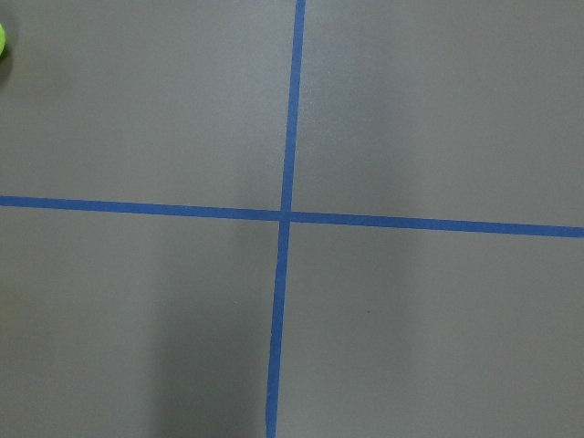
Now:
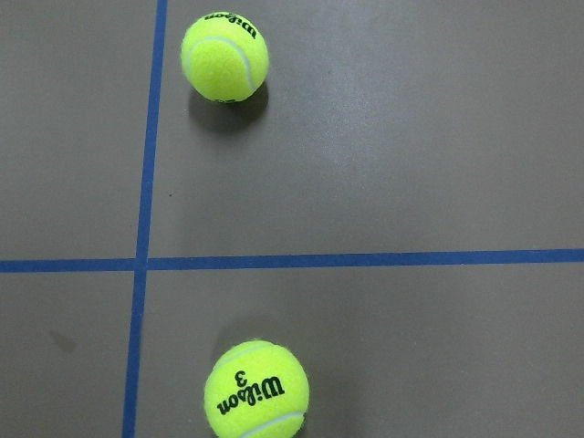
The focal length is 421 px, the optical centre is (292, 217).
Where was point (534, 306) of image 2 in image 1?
[180, 249]
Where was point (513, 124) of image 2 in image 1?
[199, 106]
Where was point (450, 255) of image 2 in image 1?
[124, 206]
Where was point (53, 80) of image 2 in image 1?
out of view
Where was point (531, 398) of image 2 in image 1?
[161, 320]
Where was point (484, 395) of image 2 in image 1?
[125, 315]
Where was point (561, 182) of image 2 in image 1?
[225, 155]
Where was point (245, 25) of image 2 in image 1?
out of view
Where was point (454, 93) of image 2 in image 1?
[159, 77]
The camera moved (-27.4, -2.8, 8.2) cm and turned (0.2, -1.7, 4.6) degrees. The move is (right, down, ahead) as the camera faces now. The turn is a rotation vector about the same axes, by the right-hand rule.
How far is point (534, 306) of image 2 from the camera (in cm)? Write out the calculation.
Match in image 1: (180, 249)
Lens distortion: small
Corrected for the turn = (180, 249) rotated by (-0.2, 1.7, -4.6) degrees = (196, 259)
Disparity in x = 196 - 534 = -338 px
Pixels from centre = 196 - 292 = -96 px
Depth = (focal length * move right - pixels from centre * move ahead) / disparity = (421 * (-27.4) - (-96) * 8.2) / (-338) = (-11535.4 - (-787.2)) / (-338) = -10748.2 / (-338) = 31.8 cm
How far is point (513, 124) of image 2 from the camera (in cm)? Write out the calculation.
Match in image 1: (199, 106)
Lens distortion: small
Corrected for the turn = (199, 106) rotated by (-0.2, 1.7, -4.6) degrees = (204, 116)
Disparity in x = 204 - 513 = -309 px
Pixels from centre = 204 - 292 = -88 px
Depth = (focal length * move right - pixels from centre * move ahead) / disparity = (421 * (-27.4) - (-88) * 8.2) / (-309) = (-11535.4 - (-721.6)) / (-309) = -10813.8 / (-309) = 35.0 cm
